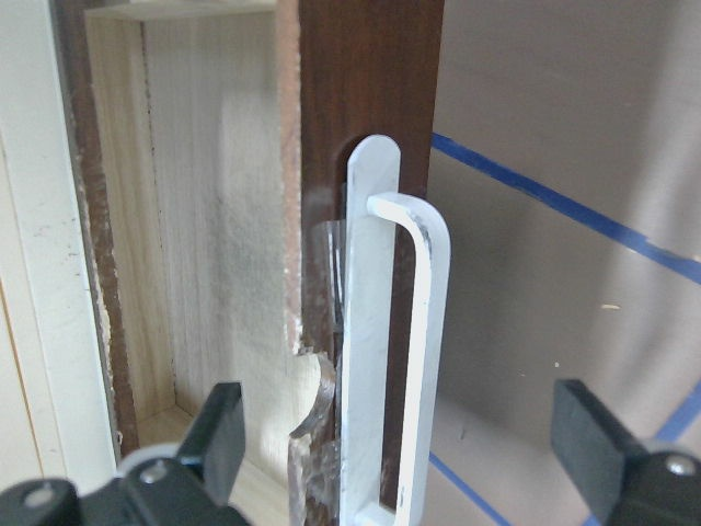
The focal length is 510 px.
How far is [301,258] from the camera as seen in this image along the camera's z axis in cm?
17.7

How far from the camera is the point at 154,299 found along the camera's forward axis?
15.35 inches

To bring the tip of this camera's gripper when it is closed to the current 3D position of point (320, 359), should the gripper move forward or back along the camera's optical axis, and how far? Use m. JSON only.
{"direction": "forward", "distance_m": 0.041}

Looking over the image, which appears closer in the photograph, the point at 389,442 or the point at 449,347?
the point at 389,442

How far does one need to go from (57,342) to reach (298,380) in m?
0.133

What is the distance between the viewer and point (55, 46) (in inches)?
9.05

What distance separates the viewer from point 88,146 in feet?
0.815

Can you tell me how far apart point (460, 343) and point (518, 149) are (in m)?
0.145

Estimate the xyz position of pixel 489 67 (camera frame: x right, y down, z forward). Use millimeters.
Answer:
(79, -118, 310)

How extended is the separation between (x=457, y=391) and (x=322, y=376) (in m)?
0.210

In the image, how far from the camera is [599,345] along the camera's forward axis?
0.302 metres

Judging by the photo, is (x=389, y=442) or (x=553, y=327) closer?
(x=389, y=442)

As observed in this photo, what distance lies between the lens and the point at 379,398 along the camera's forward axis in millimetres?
226

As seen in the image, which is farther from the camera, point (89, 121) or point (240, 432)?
point (89, 121)

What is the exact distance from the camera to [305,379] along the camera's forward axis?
0.305 m

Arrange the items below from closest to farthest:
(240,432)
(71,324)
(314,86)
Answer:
1. (240,432)
2. (314,86)
3. (71,324)

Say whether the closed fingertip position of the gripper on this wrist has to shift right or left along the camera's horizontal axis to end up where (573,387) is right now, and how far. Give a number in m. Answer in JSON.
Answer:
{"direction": "right", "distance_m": 0.044}

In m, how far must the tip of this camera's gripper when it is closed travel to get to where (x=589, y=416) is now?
0.059

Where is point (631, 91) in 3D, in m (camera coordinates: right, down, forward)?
(0.139, -0.086, 0.259)

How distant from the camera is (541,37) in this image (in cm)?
28.4

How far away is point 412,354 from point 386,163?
7.3cm

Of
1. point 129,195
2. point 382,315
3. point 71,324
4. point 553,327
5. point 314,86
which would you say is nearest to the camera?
point 314,86

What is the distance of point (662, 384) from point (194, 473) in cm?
26.8

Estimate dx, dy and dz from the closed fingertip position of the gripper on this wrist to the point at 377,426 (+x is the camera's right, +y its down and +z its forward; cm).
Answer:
(-0.3, 3.6, 7.1)

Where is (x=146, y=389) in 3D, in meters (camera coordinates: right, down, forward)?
(-0.166, 0.100, 0.399)

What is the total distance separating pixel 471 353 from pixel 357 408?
0.568 ft

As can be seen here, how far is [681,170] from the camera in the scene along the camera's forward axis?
0.825 feet
